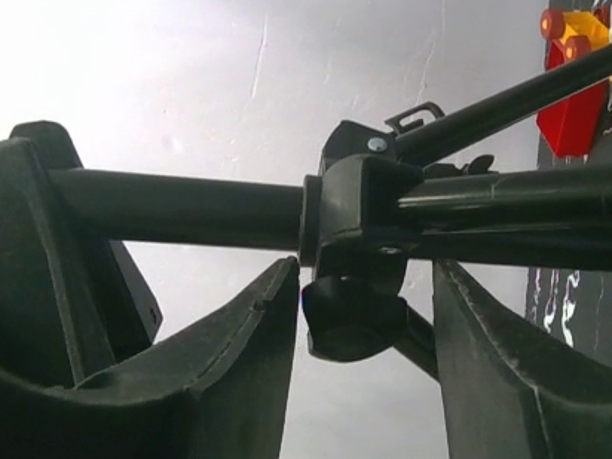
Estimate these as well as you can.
* **the tripod hub at (363, 208) fingertip range (cm):** 2
* **gap fingertips the black knob at (358, 318) (cm):** 1
